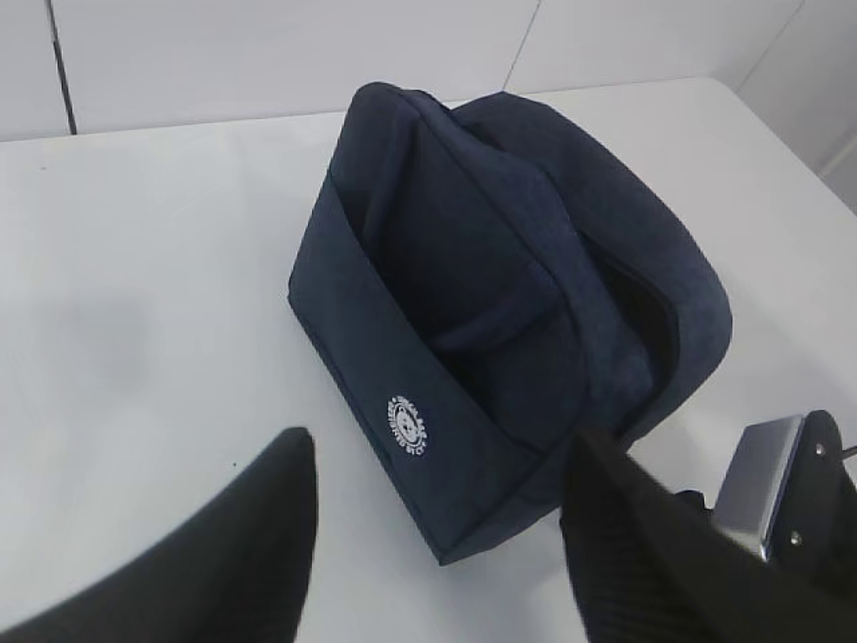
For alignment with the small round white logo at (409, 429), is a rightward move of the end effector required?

no

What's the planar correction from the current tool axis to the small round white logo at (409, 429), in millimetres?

14 left, then 121 down

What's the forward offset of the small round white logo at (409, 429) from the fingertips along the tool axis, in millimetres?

208

